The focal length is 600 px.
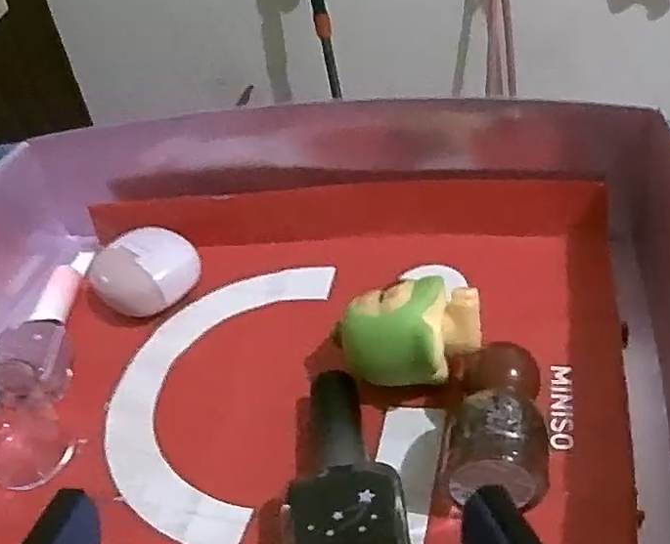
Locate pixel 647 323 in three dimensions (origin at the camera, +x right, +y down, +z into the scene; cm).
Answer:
(12.2, 1.7, 21.1)

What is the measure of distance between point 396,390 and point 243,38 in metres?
1.311

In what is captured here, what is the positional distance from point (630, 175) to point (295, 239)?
0.155 metres

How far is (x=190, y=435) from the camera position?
0.680 feet

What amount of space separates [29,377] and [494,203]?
8.25 inches

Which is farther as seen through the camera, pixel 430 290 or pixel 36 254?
pixel 36 254

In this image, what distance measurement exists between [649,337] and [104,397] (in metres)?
0.218

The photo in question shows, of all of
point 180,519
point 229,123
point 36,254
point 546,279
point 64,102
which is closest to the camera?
point 180,519

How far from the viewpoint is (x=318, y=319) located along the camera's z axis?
0.807 feet

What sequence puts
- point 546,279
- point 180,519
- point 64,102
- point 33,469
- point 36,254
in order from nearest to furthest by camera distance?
1. point 180,519
2. point 33,469
3. point 546,279
4. point 36,254
5. point 64,102

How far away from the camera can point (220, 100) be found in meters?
1.464

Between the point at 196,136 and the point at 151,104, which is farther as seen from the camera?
the point at 151,104

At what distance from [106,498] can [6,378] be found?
0.079 m

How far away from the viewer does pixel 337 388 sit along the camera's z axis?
0.196 meters

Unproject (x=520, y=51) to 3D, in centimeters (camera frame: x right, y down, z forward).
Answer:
(43.0, -51.2, 127.0)

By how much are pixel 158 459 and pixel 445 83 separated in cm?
130.6

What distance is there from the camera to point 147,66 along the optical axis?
1419 millimetres

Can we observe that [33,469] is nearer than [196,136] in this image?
Yes

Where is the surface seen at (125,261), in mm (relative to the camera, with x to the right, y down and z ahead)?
(-93, -6, 257)

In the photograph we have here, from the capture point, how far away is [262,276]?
27.2 cm

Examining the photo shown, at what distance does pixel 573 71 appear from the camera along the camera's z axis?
1.275m

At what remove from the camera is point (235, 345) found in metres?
0.241

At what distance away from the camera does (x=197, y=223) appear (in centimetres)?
28.9
